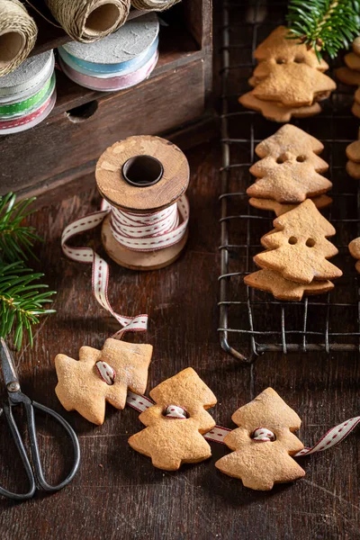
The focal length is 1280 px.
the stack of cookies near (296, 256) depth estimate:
79.9cm
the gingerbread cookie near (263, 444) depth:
76.5cm
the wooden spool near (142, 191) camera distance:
80.1cm
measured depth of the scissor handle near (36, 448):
77.1cm
